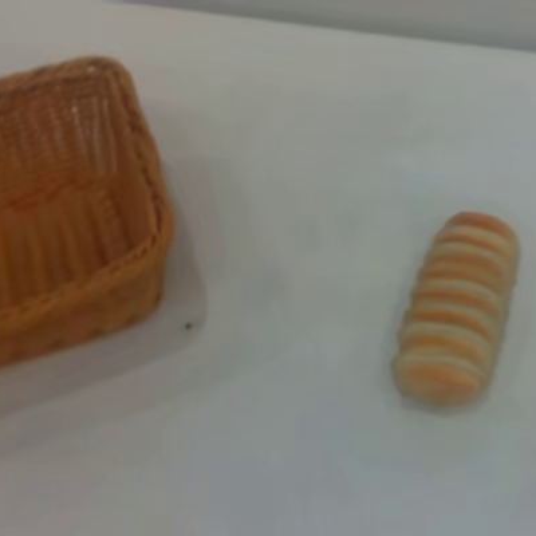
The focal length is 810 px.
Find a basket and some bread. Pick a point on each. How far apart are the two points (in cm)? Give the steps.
Basket: pixel (63, 224), depth ≈ 59.3 cm
Bread: pixel (450, 335), depth ≈ 50.0 cm
Gap in the image plane ≈ 28.3 cm
Depth gap = 59.3 - 50.0 = 9.3 cm
Straight-line distance = sqrt(gap in the image plane^2 + depth gap^2) = sqrt(28.3^2 + 9.3^2) = 29.8 cm
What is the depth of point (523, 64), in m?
0.705
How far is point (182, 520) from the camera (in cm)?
47.9
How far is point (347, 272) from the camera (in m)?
0.581
